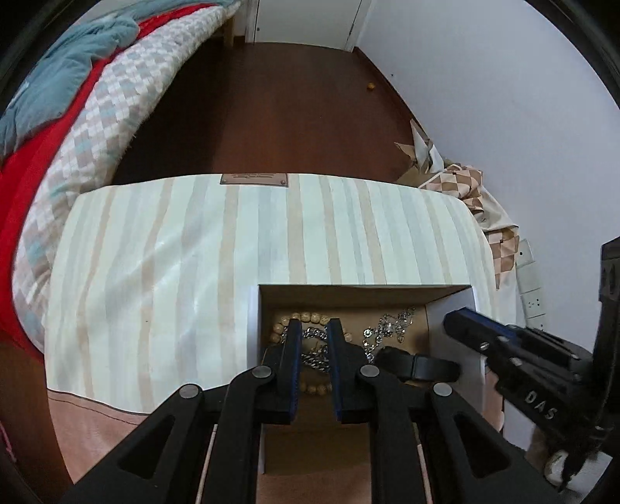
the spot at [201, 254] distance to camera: 7.8 inches
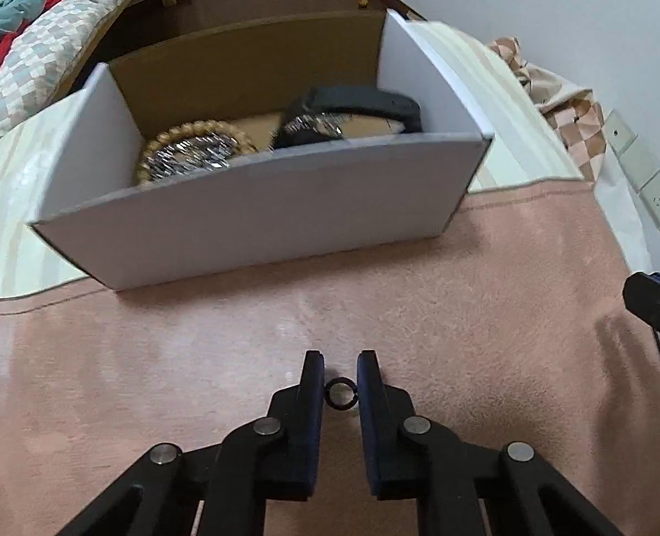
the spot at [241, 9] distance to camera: 49.1 inches
